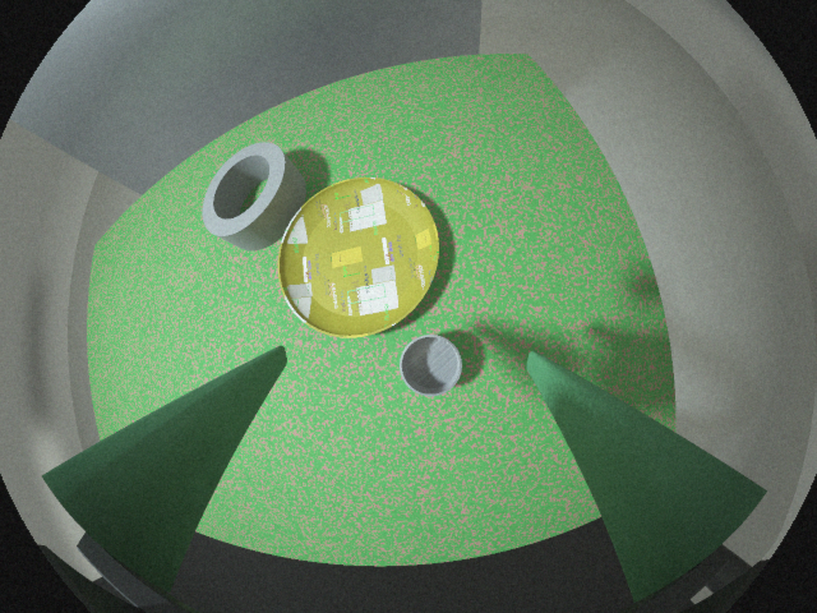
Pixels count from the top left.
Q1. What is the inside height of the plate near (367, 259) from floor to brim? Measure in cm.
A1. Approximately 1.5 cm

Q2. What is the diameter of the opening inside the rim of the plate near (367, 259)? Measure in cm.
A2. Approximately 14.4 cm

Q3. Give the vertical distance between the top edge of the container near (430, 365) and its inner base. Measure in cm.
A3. Approximately 2.6 cm

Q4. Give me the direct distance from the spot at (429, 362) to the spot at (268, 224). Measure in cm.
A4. Approximately 19.5 cm

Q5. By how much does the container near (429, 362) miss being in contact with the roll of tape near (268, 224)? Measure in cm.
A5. Approximately 17.2 cm

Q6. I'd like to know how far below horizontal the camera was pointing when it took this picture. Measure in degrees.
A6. Approximately 80 deg

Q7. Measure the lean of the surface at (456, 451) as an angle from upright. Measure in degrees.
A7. Approximately 90 deg

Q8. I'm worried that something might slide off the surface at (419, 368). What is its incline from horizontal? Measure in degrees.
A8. Approximately 0 deg

